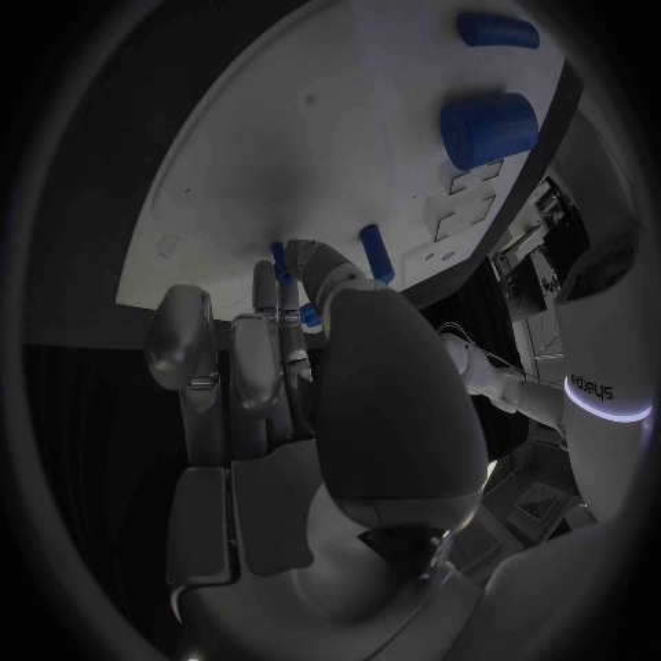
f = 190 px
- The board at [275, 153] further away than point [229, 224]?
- no
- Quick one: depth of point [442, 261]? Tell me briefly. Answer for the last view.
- Looking through the camera, point [442, 261] is about 27.1 centimetres away.
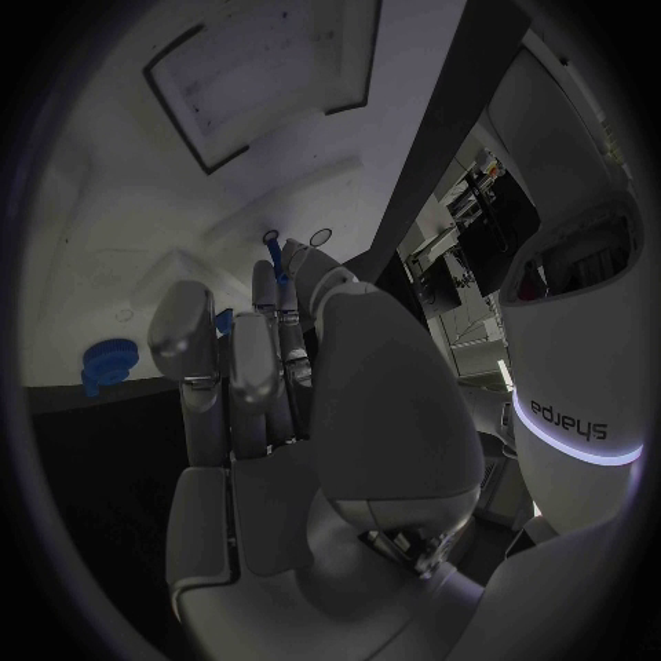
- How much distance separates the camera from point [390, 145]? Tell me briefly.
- Point [390, 145] appears at a camera distance of 10.4 centimetres.
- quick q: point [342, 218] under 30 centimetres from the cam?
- yes
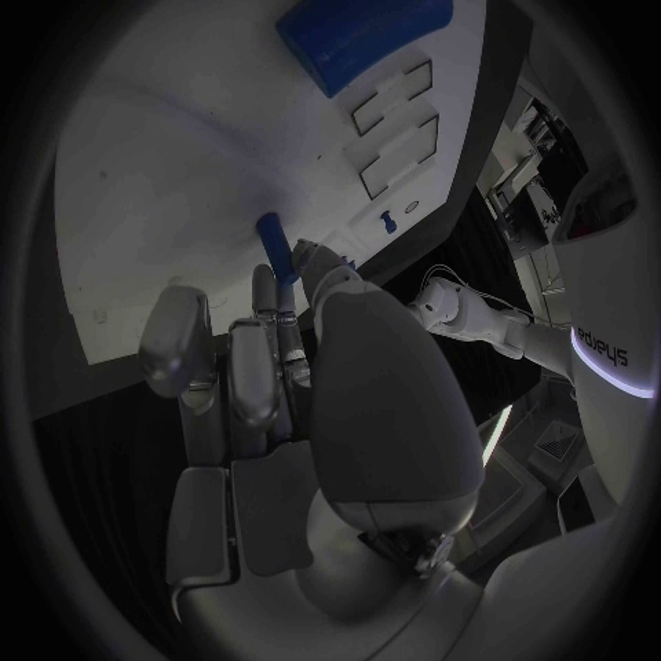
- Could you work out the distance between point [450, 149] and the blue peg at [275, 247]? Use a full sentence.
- The distance separating point [450, 149] and the blue peg at [275, 247] is roughly 21.2 centimetres.
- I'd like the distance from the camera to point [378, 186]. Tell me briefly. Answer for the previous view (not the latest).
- The distance between the lens and point [378, 186] is 14.2 centimetres.
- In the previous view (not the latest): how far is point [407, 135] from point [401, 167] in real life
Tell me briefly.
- As the crow flies, point [401, 167] to point [407, 135] is 3.2 centimetres.
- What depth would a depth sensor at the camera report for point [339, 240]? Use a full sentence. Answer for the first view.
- The estimated depth of point [339, 240] from the camera is 13.7 centimetres.
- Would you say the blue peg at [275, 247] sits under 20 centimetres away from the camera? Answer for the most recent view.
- yes
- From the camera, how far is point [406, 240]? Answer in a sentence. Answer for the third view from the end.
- The distance between the camera and point [406, 240] comes out to 18.8 centimetres.
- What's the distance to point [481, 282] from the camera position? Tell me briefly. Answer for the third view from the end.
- The distance from the camera to point [481, 282] is 105.0 centimetres.
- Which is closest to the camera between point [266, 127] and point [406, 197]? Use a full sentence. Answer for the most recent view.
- When point [266, 127] and point [406, 197] are compared by distance to the camera, the closer is point [266, 127].
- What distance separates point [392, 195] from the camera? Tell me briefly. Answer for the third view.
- In camera coordinates, point [392, 195] has a depth of 17.0 centimetres.
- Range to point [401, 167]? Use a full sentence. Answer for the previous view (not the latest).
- Relative to the camera, point [401, 167] sits at a depth of 13.1 centimetres.
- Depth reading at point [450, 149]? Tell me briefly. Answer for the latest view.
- The depth of point [450, 149] is 14.2 centimetres.
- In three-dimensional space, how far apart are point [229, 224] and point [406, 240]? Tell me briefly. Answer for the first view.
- Between point [229, 224] and point [406, 240], the distance is 17.8 centimetres.
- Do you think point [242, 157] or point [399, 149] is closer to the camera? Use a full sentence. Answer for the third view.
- When point [242, 157] and point [399, 149] are compared by distance to the camera, the closer is point [242, 157].
